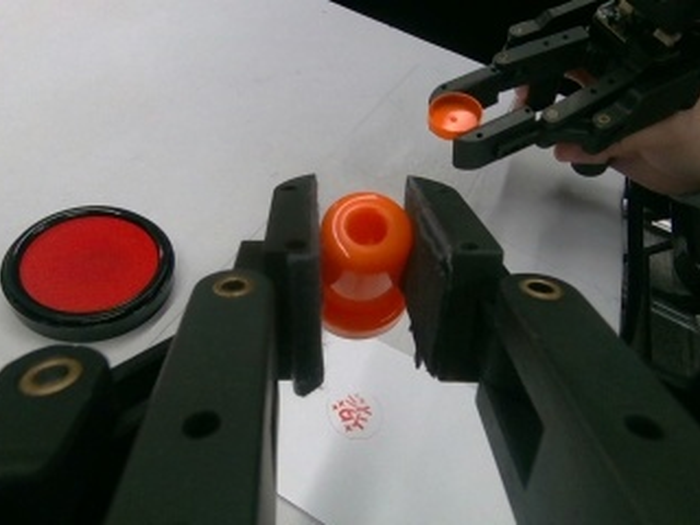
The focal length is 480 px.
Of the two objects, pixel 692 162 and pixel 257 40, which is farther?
pixel 257 40

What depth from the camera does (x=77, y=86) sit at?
296 millimetres

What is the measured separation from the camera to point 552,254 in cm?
30.2

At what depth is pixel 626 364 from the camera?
2.46 inches

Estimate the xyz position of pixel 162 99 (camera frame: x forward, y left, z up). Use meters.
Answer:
(0.310, 0.125, 0.109)

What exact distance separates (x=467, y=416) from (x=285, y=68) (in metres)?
0.30

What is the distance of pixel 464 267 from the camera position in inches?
3.26

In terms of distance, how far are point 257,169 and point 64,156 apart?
0.348ft

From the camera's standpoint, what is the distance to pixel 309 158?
1.003 ft

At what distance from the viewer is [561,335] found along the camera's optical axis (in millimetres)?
67

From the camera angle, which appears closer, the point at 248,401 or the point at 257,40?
the point at 248,401

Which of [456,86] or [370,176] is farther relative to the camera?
[370,176]

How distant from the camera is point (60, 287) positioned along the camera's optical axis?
18.6 centimetres

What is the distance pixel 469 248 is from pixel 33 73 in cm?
33.0

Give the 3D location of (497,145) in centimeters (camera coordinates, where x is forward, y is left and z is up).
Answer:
(23.1, -7.1, 5.6)

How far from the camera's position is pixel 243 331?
6.6 centimetres

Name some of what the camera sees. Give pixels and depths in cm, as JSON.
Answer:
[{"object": "cap", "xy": [456, 114], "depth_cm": 23.7}, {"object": "orange stamp", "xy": [364, 263], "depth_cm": 9.9}]

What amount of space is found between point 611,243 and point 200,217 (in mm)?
267
